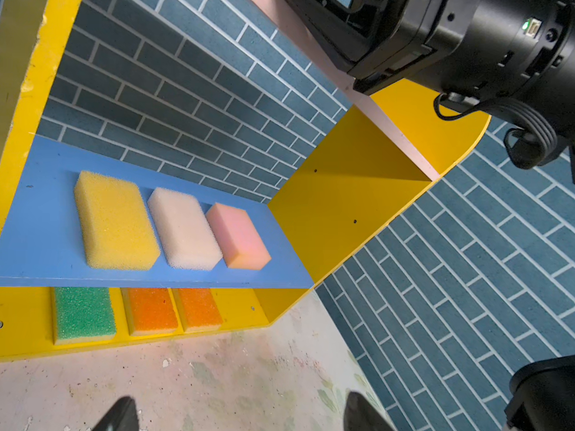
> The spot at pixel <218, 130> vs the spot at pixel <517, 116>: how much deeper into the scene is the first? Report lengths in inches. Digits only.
21.2
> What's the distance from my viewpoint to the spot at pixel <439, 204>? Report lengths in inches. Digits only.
32.8
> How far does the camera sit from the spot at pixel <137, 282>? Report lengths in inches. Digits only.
12.2
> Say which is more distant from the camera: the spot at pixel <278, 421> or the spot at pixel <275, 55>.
spot at pixel <275, 55>
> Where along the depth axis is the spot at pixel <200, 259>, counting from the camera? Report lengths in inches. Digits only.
14.7
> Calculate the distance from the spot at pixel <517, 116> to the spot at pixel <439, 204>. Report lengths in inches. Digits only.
27.2
